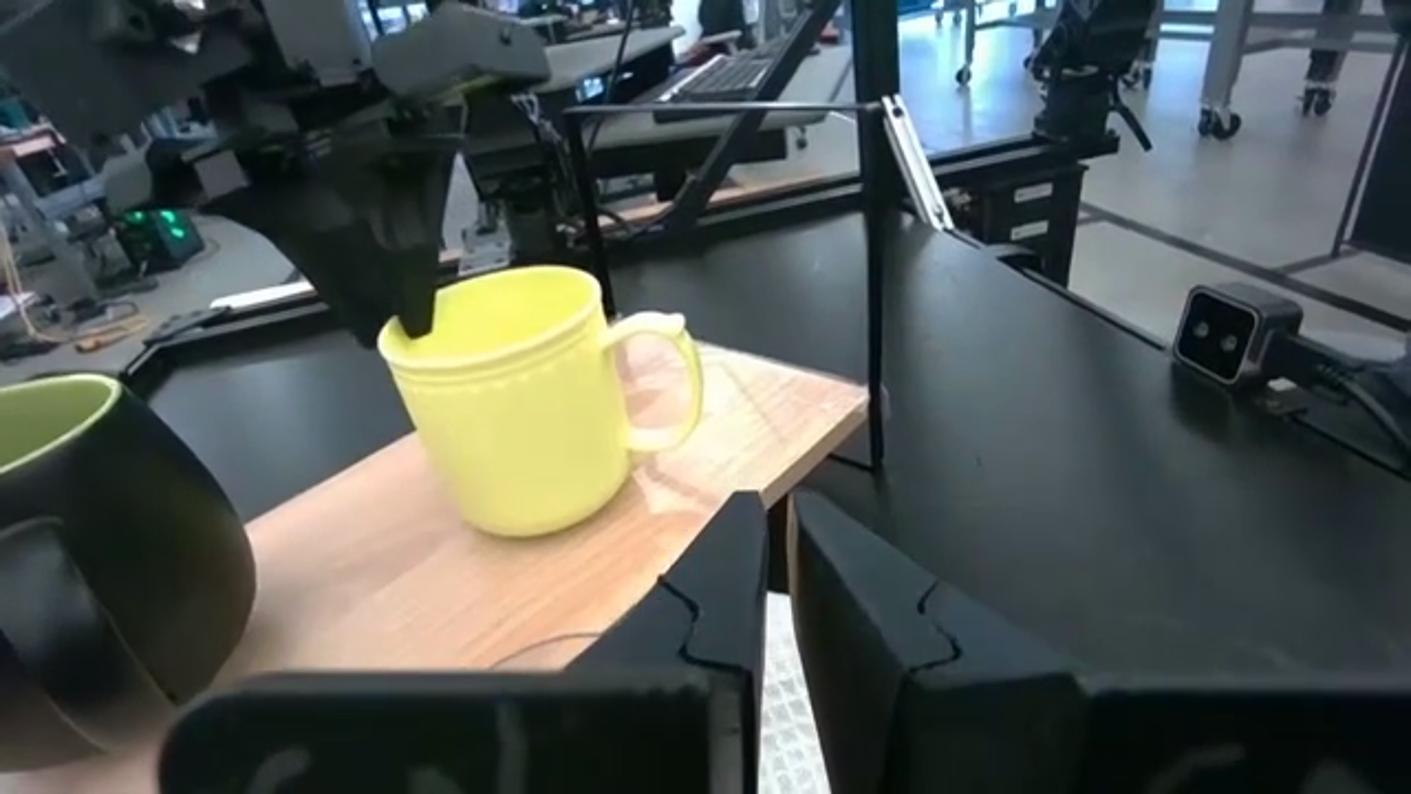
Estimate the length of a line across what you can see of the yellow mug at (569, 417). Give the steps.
True span ≈ 10.8 cm
Edges: (501, 271), (607, 499)
Apparent span = √((607 − 501)² + (499 − 271)²) = 251 px
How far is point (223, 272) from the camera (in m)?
3.442
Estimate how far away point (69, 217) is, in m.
3.570
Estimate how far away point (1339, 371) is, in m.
0.338
